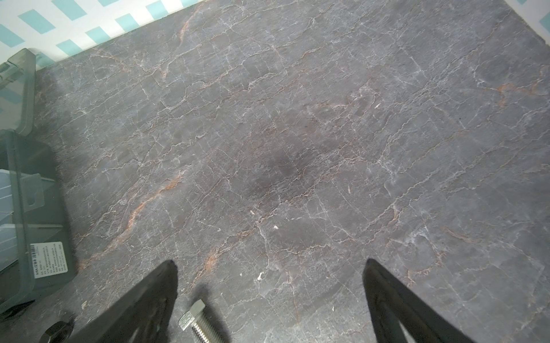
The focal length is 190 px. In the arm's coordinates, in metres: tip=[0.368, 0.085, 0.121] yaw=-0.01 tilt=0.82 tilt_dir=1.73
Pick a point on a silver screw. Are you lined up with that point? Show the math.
Silver screw: at (193, 319)
Where the gripper would land if lowered straight down: (287, 253)
Error right in the picture ~ -0.085 m
Error up in the picture ~ -0.051 m
Picture right, in the arm's axes = (cos(yaw), sin(yaw)) = (cos(-0.01), sin(-0.01)) = (1.000, -0.010)
Picture up, in the arm's axes = (-sin(yaw), cos(yaw)) = (0.010, 1.000)
Move = error right * picture right + error up * picture up = -0.085 * (1.000, -0.010) + (-0.051) * (0.010, 1.000) = (-0.086, -0.050) m
Goal = tip + move = (0.368, 0.085) + (-0.086, -0.050) = (0.282, 0.035) m
Distance to move = sqrt((-0.086)**2 + (-0.050)**2) = 0.099 m
Lined up (within 0.02 m)? 0.099 >= 0.02, so no
